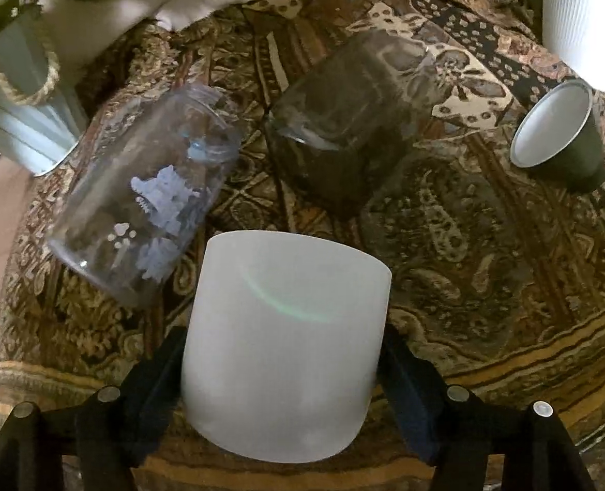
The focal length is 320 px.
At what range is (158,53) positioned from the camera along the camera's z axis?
322mm

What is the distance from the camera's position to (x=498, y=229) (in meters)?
0.155

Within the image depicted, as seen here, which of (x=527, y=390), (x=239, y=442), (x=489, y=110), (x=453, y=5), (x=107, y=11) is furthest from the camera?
(x=453, y=5)

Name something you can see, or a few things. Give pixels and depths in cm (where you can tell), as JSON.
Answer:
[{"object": "dark glass", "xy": [350, 119]}, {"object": "white plant pot", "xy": [593, 16]}, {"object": "green paper cup", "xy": [557, 129]}, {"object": "white cup", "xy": [283, 352], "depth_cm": 7.9}, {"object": "clear printed glass", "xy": [153, 186]}, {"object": "patterned cloth", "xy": [510, 305], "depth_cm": 13.5}]

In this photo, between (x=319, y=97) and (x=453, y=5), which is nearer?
(x=319, y=97)

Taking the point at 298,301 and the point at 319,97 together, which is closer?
the point at 298,301

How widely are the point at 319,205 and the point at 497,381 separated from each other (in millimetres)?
132

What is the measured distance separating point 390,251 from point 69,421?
0.154 m

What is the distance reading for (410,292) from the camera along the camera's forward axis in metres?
0.149

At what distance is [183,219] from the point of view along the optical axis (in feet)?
0.483

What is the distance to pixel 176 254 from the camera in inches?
5.95

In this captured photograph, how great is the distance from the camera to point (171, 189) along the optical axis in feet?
0.450

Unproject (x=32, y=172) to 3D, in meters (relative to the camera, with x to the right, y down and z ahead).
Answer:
(-0.302, -0.083, 0.257)

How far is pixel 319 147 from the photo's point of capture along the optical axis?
4.99 inches

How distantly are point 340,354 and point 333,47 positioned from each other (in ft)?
0.923

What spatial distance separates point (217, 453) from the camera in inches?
4.95

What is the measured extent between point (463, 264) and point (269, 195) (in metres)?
0.117

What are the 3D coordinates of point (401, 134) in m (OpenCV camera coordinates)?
(0.051, -0.056, 0.149)
